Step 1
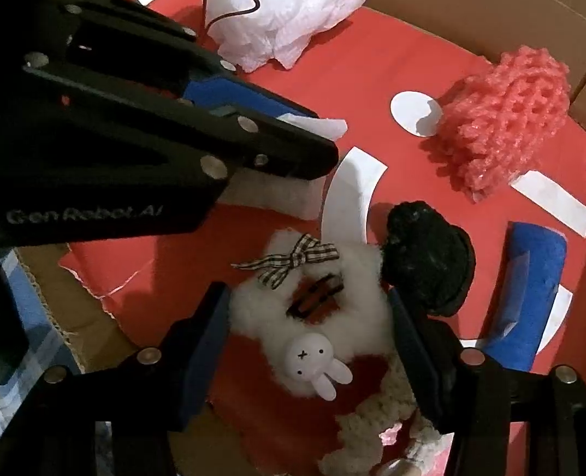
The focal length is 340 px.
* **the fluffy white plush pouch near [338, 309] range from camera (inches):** 4.5
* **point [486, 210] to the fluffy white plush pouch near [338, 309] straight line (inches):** 3.6
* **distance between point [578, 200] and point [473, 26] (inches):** 5.0
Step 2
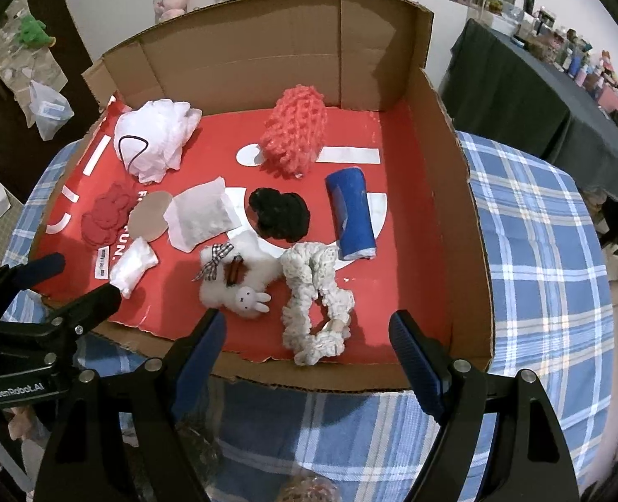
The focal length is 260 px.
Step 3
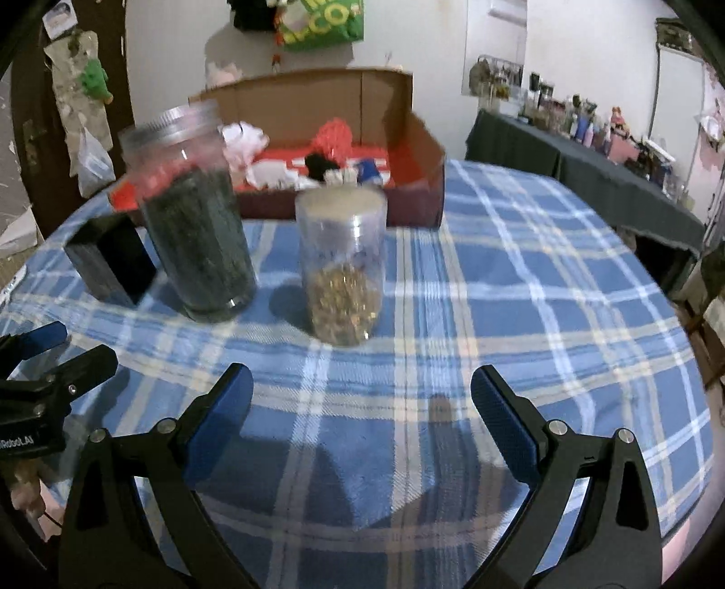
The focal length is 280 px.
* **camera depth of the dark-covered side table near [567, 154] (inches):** 20.2
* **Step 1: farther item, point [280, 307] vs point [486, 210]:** point [486, 210]
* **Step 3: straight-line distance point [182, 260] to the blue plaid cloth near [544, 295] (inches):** 9.6
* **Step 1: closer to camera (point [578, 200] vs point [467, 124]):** point [467, 124]
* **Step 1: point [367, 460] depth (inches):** 3.8
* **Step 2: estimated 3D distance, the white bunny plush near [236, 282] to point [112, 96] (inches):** 11.0
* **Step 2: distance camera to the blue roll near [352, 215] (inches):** 7.0
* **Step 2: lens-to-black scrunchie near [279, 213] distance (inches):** 6.6
